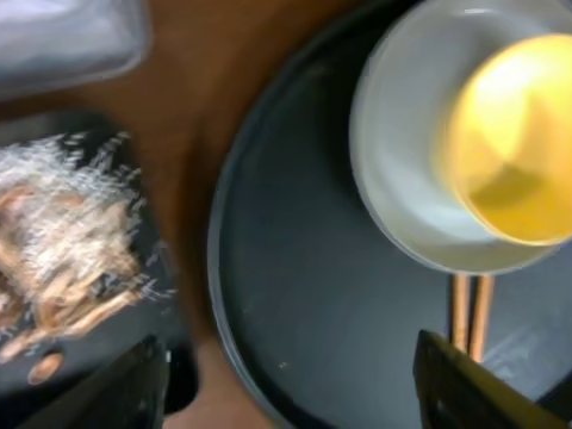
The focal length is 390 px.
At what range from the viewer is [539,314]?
0.307m

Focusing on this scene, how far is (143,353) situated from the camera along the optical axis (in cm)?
8.2

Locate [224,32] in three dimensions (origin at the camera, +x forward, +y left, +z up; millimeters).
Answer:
(243, 38, 114)

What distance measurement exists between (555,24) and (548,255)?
16.8cm

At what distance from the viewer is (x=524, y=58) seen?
23.9 centimetres

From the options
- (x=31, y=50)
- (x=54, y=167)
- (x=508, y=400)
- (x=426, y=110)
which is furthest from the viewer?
(x=426, y=110)

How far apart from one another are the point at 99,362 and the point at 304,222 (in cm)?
16.9

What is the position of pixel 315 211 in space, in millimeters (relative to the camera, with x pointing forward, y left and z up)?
(267, -20, 2)

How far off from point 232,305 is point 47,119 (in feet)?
0.525

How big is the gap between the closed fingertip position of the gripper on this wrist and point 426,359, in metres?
0.032

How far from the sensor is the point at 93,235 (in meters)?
0.242

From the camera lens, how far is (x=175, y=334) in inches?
10.55

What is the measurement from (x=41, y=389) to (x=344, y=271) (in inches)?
8.72

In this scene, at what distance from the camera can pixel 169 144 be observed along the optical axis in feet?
0.817

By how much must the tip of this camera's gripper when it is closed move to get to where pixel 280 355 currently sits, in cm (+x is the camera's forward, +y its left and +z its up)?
(18.7, 0.5, -6.9)

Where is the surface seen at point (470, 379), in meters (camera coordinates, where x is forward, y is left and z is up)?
(0.067, -0.033, -0.029)

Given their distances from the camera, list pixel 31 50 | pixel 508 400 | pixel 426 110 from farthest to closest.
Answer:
pixel 426 110 → pixel 31 50 → pixel 508 400

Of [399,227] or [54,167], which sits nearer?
[54,167]

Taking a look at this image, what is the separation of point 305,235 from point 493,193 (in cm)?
13.6

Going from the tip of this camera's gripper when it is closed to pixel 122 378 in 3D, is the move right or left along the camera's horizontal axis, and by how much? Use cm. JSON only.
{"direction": "left", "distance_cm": 3.1}

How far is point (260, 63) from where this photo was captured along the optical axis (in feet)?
0.815

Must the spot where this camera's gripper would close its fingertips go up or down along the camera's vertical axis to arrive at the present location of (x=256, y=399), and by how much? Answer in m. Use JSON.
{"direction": "down", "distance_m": 0.093}

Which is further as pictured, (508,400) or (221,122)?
(221,122)

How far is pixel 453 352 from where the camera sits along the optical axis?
0.078 meters

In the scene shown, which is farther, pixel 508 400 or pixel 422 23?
pixel 422 23

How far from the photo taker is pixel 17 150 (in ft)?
0.766

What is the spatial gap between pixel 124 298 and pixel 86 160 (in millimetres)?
91
